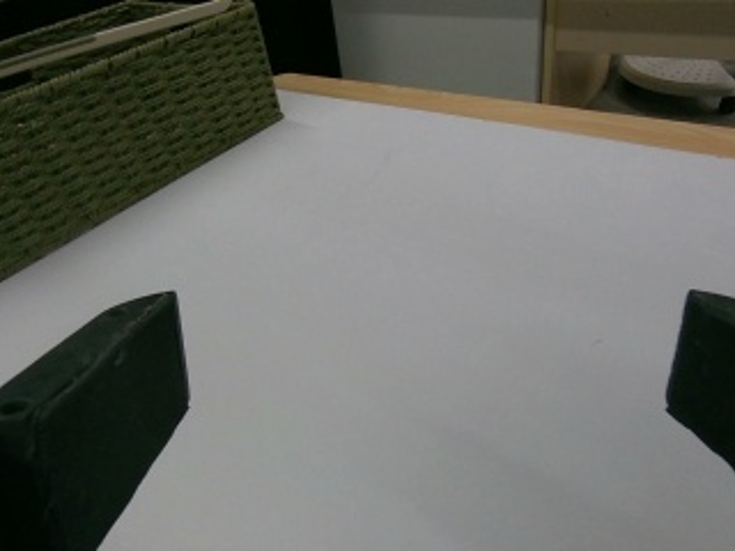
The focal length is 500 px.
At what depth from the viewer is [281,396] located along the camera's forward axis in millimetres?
272

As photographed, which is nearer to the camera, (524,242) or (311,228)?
(524,242)

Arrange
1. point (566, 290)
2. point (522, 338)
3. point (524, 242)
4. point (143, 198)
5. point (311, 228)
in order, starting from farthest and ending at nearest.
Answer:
point (143, 198), point (311, 228), point (524, 242), point (566, 290), point (522, 338)

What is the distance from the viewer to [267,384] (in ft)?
0.918

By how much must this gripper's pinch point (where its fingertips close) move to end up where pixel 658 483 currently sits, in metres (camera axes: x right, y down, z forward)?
(0.108, 0.079, 0.090)

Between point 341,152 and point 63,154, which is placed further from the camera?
point 341,152

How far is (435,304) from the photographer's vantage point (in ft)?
1.001

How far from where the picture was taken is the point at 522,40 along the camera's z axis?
1.411 meters

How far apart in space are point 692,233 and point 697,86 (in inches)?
63.59

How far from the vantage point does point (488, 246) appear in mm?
338

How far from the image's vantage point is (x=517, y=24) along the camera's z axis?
1.391m

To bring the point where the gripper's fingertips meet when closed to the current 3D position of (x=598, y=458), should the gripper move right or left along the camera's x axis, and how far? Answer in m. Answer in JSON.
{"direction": "right", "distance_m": 0.089}

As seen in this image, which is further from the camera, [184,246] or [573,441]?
[184,246]

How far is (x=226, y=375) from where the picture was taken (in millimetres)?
290

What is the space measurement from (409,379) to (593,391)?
9.1 centimetres

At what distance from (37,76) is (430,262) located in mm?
552

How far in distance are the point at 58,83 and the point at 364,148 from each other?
0.256 metres

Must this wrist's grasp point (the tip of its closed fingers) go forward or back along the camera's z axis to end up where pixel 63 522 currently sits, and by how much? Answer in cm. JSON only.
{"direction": "back", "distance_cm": 5.1}

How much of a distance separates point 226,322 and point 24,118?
23.4cm

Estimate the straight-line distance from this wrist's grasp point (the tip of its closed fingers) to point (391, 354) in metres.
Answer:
0.173

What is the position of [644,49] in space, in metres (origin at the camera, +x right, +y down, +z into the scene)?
(0.721, -0.589, 1.272)

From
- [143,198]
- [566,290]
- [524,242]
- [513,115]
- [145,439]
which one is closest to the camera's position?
[145,439]

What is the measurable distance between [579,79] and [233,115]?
1484 millimetres

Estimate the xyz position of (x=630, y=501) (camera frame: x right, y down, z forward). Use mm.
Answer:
(107, 92, 199)

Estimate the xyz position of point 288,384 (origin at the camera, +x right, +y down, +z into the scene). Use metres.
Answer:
(-0.044, 0.060, 0.277)

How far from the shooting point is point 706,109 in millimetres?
1607

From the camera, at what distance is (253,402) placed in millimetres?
271
